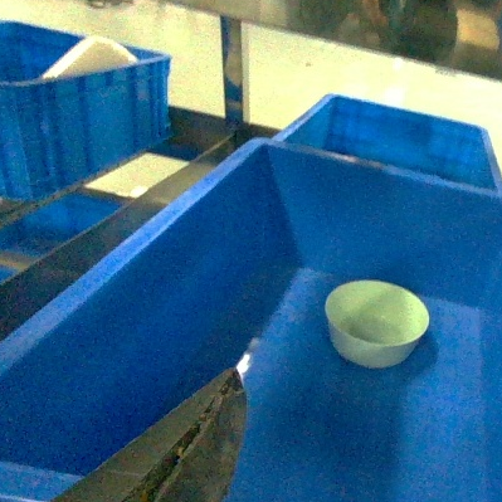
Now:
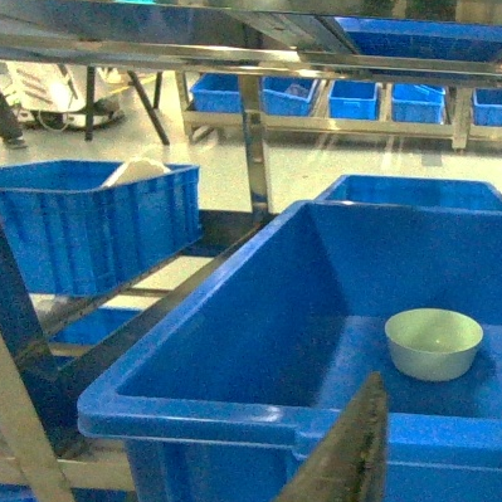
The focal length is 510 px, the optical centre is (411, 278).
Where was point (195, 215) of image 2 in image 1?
[163, 113]
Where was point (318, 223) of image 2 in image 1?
[275, 169]
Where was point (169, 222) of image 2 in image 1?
[129, 119]
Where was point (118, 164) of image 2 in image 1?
[79, 38]
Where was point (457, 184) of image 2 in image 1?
[453, 125]
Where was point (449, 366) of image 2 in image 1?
[385, 356]
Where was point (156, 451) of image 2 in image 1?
out of view
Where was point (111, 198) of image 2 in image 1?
[52, 93]
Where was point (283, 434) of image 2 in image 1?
out of view
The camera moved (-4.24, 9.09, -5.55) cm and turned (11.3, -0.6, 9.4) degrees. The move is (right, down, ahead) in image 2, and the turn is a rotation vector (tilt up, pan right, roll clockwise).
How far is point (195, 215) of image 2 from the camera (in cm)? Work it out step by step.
In image 1: (163, 113)
Lens distortion: small
With the camera's turn undone = (163, 113) rotated by (-11.3, 0.6, -9.4) degrees = (163, 259)
Parallax in y = 259 - 215 = 44 px
Pixels from centre = 259 - 278 = -19 px
Depth = (focal length * move down - pixels from centre * move ahead) / parallax = (510 * 9.09 - (-19) * (-5.55)) / 44 = (4635.9 - 105.45) / 44 = 4530.45 / 44 = 103.0 cm
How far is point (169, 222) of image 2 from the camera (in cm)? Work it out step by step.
In image 1: (129, 119)
Lens distortion: small
With the camera's turn undone = (129, 119) rotated by (-11.3, 0.6, -9.4) degrees = (131, 270)
Parallax in y = 270 - 222 = 48 px
Pixels from centre = 270 - 278 = -8 px
Depth = (focal length * move down - pixels from centre * move ahead) / parallax = (510 * 9.09 - (-8) * (-5.55)) / 48 = (4635.9 - 44.4) / 48 = 4591.5 / 48 = 95.7 cm
